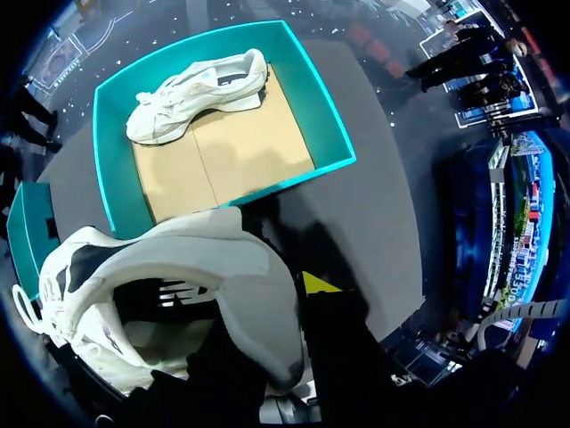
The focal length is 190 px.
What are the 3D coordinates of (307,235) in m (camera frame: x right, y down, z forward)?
(0.038, 0.065, 0.395)

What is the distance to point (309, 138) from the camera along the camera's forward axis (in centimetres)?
36.0

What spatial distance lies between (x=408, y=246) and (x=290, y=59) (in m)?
0.577

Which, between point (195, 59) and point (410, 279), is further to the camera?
point (410, 279)

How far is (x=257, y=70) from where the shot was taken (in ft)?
0.814

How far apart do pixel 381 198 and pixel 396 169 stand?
0.339ft

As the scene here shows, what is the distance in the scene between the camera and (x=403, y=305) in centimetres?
49.7

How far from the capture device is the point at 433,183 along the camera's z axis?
154.3cm

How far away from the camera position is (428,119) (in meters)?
1.548

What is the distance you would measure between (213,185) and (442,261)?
2.467m

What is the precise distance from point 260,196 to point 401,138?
1687 millimetres

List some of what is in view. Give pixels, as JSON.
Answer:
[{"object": "heel collar", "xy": [240, 259]}]

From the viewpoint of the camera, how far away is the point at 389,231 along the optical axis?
45.9cm

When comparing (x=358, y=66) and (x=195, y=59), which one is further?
(x=358, y=66)

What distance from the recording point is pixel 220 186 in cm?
34.2

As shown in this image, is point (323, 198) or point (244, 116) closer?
point (244, 116)

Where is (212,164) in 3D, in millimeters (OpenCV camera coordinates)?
(-148, -78, 336)

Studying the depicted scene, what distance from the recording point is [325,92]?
24.7 centimetres
